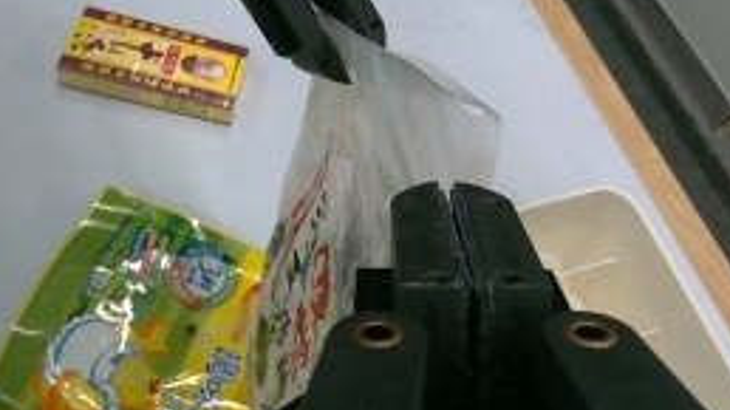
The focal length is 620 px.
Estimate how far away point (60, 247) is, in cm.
34.8
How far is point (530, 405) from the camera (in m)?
0.080
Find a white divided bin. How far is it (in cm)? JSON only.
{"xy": [598, 250], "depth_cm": 42.3}
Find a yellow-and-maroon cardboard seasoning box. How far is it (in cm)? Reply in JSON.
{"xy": [148, 63], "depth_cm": 43.3}
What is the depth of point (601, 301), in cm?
43.1
